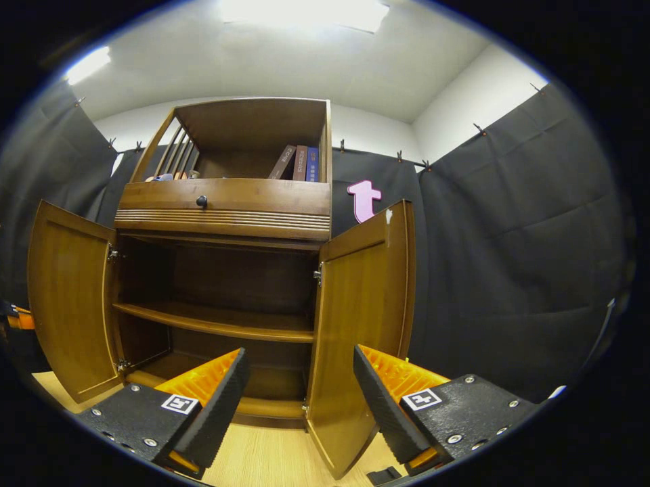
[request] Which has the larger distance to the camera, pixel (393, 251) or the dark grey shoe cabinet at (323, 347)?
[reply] This photo doesn't show any dark grey shoe cabinet.
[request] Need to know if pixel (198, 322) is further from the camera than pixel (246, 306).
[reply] No
